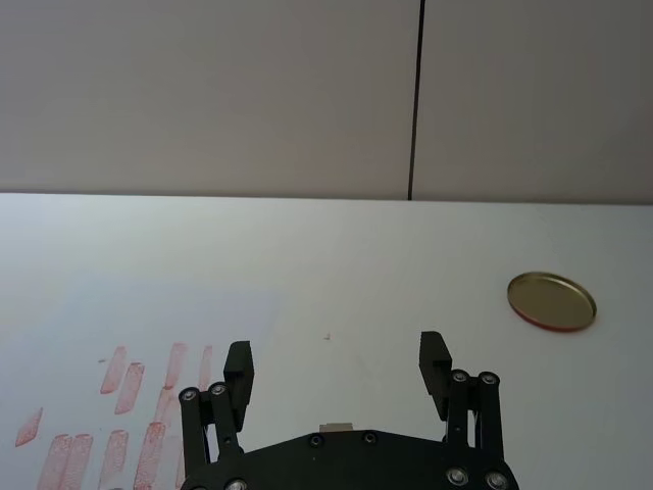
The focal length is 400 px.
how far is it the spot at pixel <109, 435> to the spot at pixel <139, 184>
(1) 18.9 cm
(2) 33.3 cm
2
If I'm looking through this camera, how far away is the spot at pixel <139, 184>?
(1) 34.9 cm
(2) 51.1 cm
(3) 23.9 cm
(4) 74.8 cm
2
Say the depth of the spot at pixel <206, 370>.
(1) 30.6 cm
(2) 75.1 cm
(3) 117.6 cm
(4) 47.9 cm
1
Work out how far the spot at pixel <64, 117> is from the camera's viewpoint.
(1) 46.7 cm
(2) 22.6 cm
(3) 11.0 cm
1
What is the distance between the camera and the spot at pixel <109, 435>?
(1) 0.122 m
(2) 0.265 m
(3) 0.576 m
2
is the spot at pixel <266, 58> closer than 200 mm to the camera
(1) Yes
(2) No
2
